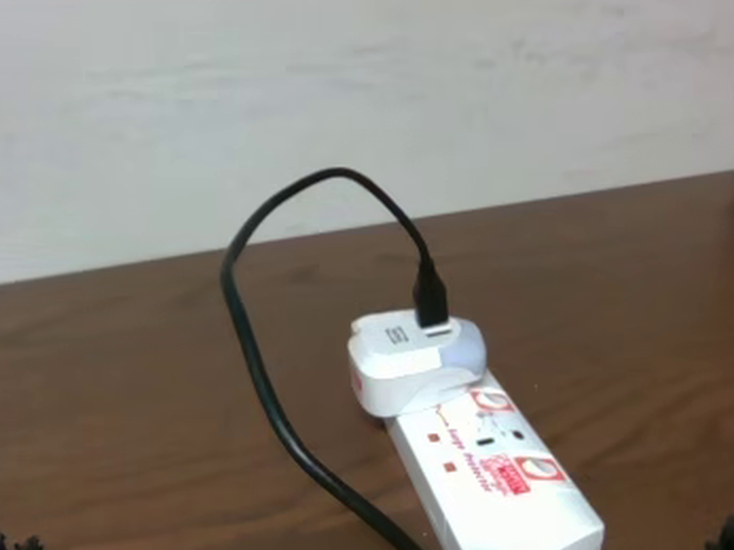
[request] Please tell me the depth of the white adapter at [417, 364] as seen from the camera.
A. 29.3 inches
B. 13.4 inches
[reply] B.
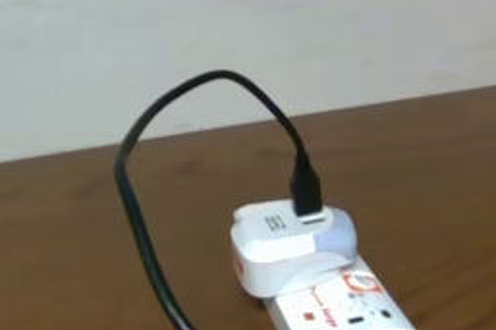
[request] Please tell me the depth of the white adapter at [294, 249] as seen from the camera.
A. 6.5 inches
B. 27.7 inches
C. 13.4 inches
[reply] C.
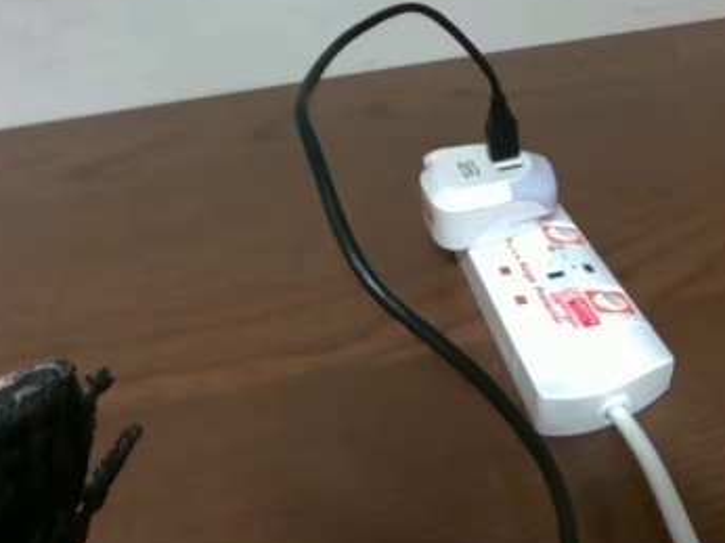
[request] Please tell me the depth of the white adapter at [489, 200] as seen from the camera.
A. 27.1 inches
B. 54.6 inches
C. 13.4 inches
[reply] C.
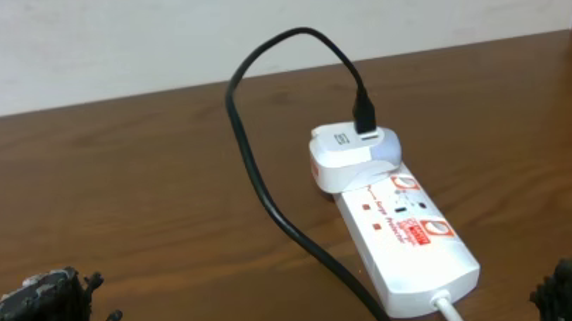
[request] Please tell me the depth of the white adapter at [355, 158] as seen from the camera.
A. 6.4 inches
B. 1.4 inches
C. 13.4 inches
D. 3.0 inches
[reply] C.
